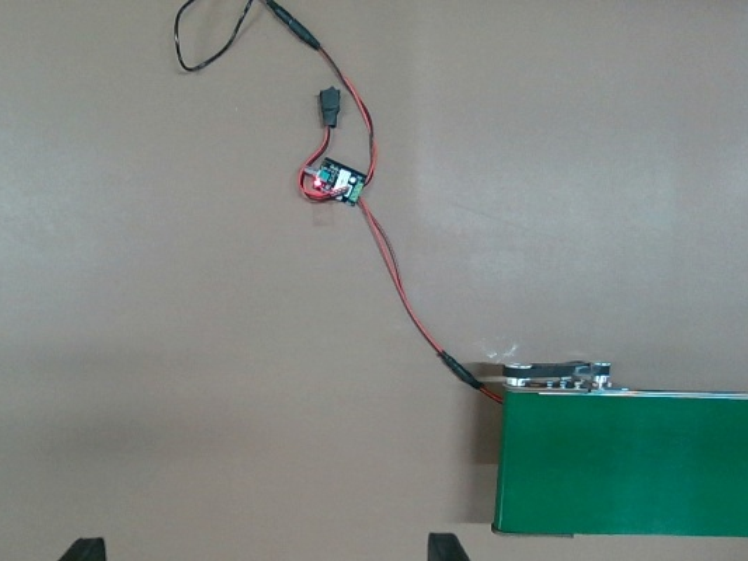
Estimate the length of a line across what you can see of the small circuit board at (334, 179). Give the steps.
Real span ≈ 5.0 cm
Edges: (318, 172), (361, 192)
Span in pixels = sqrt((361 - 318)^2 + (192 - 172)^2) = 47 px
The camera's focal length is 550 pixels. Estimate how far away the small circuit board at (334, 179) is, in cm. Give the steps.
Depth = focal length * real span / span in pixels = 550 * 5.0 / 47 = 58.5 cm
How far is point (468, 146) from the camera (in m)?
0.577
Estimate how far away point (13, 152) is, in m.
0.574
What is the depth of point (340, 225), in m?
0.588
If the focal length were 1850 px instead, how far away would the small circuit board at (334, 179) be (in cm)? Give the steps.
Depth = focal length * real span / span in pixels = 1850 * 5.0 / 47 = 196.8 cm
